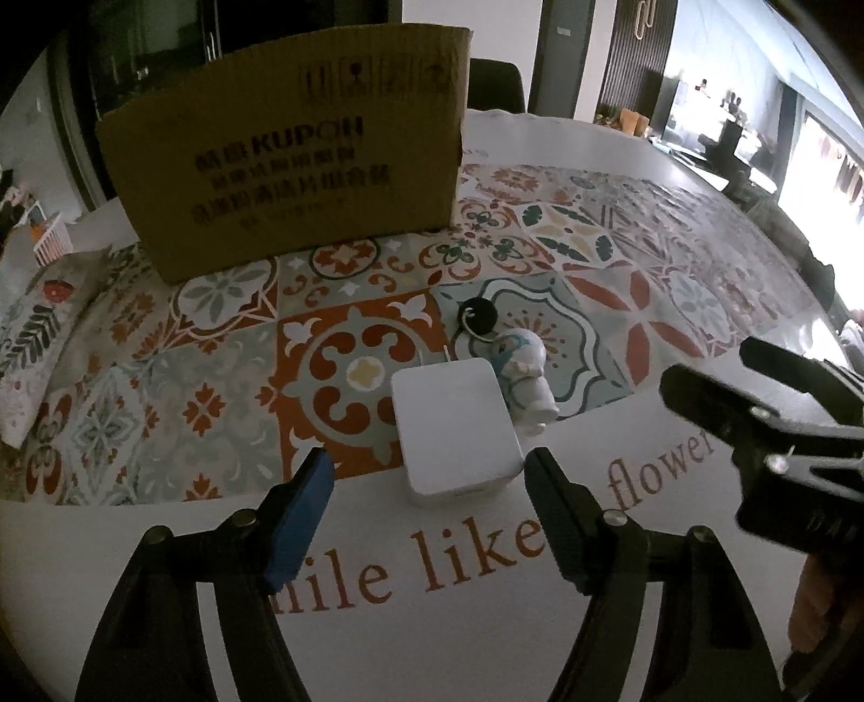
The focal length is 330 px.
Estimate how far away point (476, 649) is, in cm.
9.4
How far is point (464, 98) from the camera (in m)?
0.15
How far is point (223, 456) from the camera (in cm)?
13.3
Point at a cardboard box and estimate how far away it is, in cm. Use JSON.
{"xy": [331, 135], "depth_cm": 14.8}
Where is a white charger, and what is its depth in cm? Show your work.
Location: (460, 444)
Edges: (400, 439), (509, 416)
Apparent size = sqrt((509 - 400)**2 + (439 - 416)**2) = 111 px
True size ~ 4.3 cm
Distance from the camera = focal length * true size / apparent size = 330 * 4.3 / 111 = 12.8 cm
